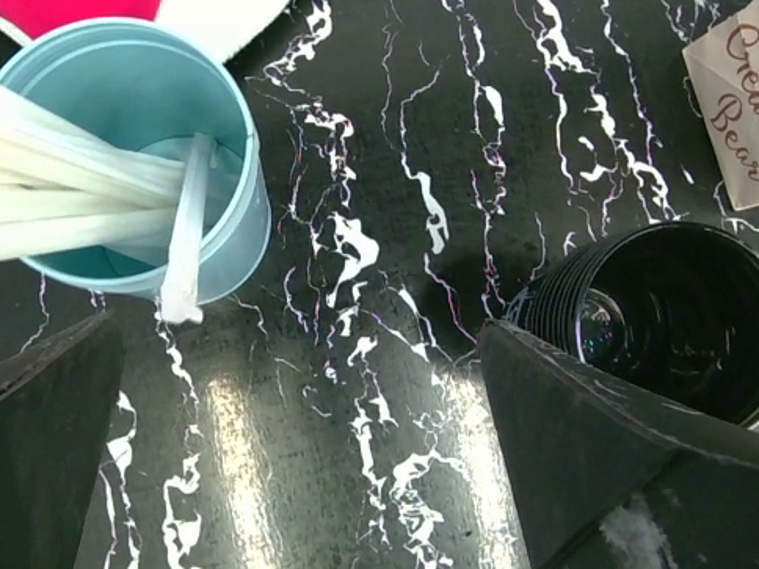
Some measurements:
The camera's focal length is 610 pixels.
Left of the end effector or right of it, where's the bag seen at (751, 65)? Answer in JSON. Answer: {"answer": "right"}
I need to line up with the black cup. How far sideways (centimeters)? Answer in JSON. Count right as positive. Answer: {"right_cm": 17.7}
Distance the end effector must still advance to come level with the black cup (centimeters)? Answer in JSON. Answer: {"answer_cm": 9.2}
